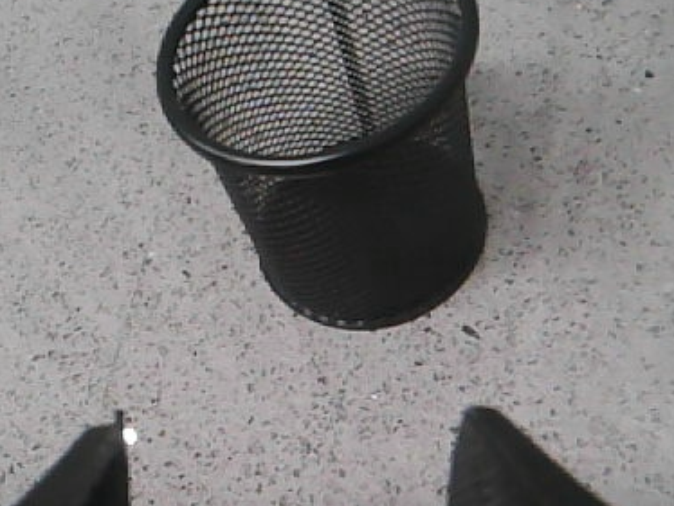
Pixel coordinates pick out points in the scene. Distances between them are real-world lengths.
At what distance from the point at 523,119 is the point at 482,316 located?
8.3 cm

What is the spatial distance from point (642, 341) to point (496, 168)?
3.18 inches

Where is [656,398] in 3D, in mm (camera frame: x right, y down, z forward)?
(93, 42, 265)

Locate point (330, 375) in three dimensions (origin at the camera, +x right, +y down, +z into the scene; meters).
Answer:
(-0.002, 0.040, 0.289)

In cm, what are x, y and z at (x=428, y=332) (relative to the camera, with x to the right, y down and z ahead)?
(3.0, 2.6, 29.1)

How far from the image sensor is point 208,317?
310 mm

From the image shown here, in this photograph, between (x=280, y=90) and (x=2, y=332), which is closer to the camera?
(x=280, y=90)

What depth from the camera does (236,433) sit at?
0.28m

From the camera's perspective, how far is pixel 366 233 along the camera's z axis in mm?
251

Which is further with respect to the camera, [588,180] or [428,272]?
[588,180]

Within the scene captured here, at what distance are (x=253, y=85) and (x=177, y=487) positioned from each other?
0.433 ft

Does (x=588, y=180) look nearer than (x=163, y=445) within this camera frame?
No

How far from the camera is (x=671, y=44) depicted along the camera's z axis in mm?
334

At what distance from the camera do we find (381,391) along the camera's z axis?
0.28 metres

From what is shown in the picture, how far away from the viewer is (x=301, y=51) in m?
0.29

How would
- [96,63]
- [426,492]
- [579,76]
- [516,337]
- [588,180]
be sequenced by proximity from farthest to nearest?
1. [96,63]
2. [579,76]
3. [588,180]
4. [516,337]
5. [426,492]

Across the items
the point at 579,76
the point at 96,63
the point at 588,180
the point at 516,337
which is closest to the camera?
the point at 516,337

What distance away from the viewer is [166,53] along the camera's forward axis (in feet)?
0.81

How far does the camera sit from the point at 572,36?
346mm

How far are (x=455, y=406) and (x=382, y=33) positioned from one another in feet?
0.39

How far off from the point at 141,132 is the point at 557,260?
177mm

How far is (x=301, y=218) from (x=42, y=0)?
256 millimetres

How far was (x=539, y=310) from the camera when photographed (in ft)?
0.94
